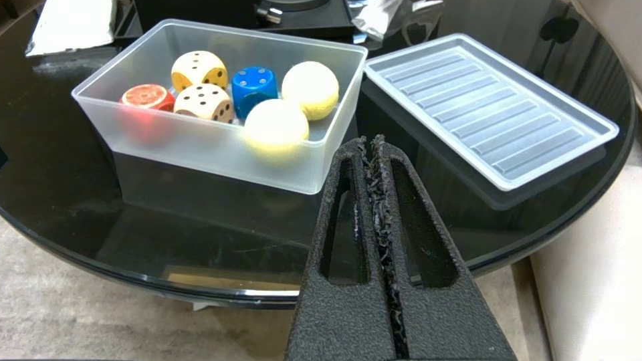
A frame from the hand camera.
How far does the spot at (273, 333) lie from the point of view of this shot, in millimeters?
Depth: 756 millimeters.
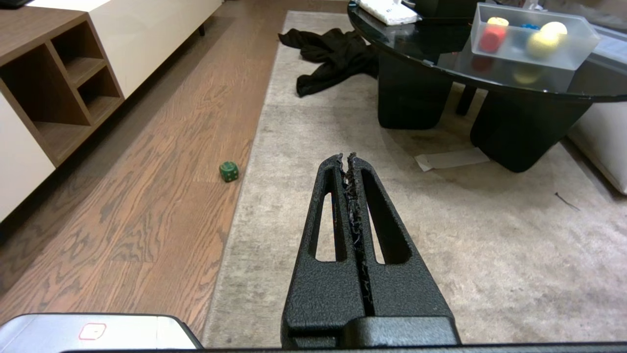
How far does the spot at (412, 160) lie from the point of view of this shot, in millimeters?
Depth: 1118 millimeters.
